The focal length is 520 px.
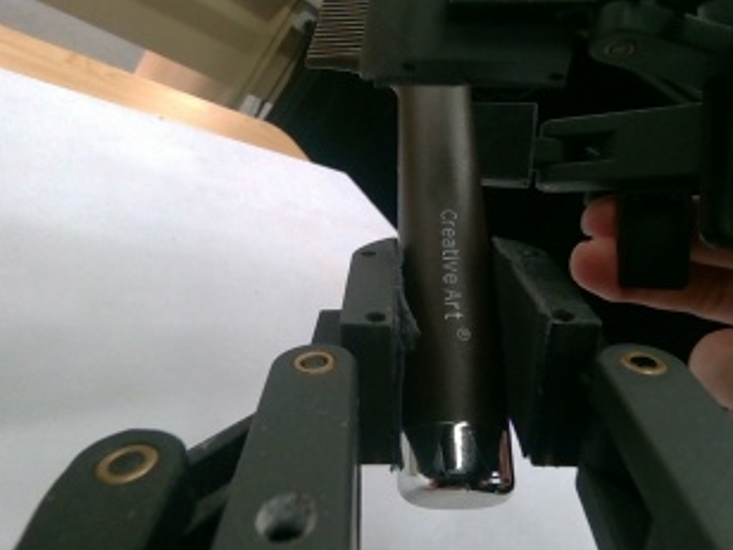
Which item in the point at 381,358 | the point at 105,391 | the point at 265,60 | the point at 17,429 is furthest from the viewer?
the point at 265,60

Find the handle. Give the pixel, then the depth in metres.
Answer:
(448, 289), 0.087 metres

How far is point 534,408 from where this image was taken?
7.4 cm

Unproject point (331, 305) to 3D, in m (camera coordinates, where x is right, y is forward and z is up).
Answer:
(-0.019, 0.296, -0.018)

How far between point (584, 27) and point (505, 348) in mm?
50

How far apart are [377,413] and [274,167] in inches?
13.31

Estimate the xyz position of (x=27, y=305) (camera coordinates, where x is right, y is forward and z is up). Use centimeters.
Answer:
(-11.2, 17.6, -1.0)

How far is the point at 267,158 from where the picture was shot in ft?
1.297

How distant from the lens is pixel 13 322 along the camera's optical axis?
16.8cm

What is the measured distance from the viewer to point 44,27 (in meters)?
1.596

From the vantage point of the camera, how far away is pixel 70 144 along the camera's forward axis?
0.259 m

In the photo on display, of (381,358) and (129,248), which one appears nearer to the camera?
(381,358)

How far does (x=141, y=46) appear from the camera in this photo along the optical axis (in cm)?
146.6

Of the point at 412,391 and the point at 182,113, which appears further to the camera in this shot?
the point at 182,113

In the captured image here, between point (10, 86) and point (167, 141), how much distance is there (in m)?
0.081

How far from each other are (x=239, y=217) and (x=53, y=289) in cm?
13.0

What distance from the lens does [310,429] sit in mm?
58

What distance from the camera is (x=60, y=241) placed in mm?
207
